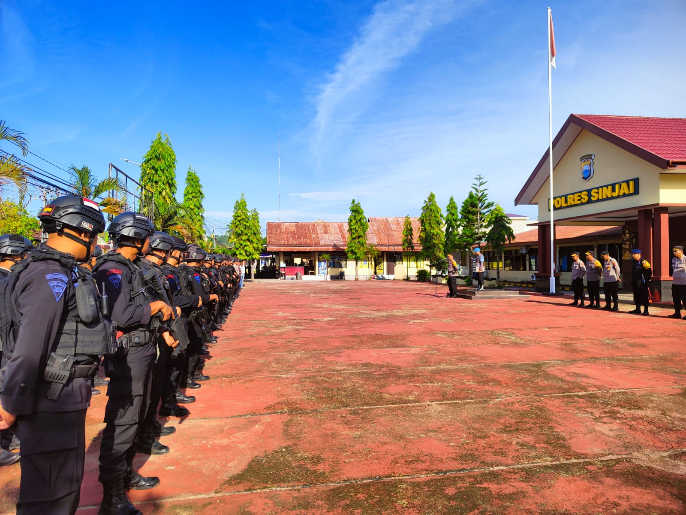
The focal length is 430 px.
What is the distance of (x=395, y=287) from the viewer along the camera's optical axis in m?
27.3

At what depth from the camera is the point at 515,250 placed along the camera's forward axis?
100ft

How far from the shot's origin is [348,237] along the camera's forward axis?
4062 cm

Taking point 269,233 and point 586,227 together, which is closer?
point 586,227

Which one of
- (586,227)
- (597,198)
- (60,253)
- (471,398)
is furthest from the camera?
(586,227)

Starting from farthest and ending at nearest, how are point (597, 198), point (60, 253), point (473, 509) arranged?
point (597, 198) → point (473, 509) → point (60, 253)

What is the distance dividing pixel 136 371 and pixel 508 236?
87.8ft

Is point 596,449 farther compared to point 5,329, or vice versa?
point 596,449

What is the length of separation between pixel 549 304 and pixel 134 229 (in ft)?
49.7

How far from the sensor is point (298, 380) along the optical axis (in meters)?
5.96

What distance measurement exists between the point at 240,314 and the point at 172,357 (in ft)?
32.0

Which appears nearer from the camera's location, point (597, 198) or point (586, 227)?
point (597, 198)

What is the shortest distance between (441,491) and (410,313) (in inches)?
400

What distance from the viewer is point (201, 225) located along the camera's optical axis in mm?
34031

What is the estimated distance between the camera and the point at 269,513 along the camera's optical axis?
9.45ft

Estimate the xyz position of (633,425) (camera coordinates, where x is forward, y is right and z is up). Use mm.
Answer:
(4250, 2875, -1655)

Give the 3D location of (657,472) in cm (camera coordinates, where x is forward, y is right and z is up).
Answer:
(333, 244, -166)

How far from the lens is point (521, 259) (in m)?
29.6

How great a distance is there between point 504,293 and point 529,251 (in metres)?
11.6

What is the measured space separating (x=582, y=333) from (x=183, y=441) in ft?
27.6

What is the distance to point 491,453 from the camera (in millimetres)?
3697

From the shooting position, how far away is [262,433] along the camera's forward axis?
420 cm

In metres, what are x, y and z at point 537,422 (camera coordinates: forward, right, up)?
(4.35, 1.97, -1.67)
